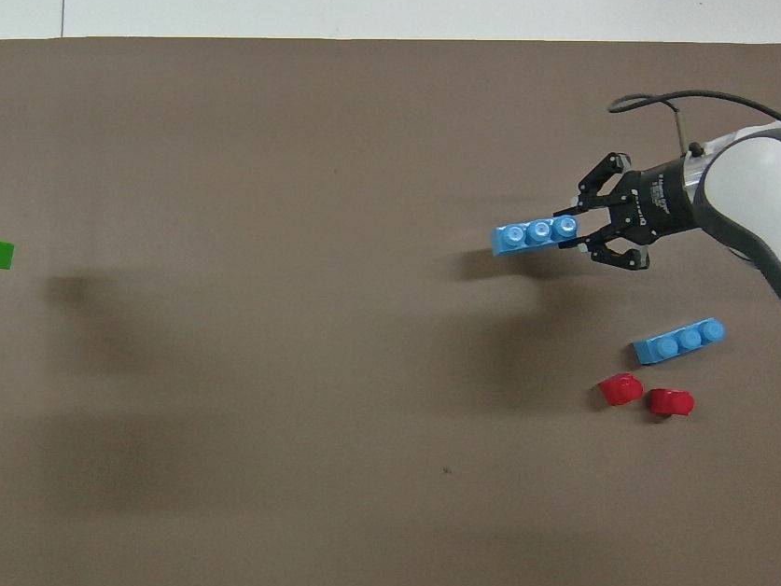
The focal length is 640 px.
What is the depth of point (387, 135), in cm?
88.7
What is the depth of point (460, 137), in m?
0.883
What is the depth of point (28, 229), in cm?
87.0
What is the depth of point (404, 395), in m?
0.846
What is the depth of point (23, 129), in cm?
88.3
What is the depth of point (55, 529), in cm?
81.6
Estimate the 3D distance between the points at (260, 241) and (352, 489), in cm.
35.2
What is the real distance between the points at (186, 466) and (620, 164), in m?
0.645
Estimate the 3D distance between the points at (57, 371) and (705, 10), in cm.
103.4
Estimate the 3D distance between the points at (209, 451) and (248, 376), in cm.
11.0
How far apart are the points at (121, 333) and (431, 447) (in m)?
0.438
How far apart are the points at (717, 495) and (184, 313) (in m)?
0.737
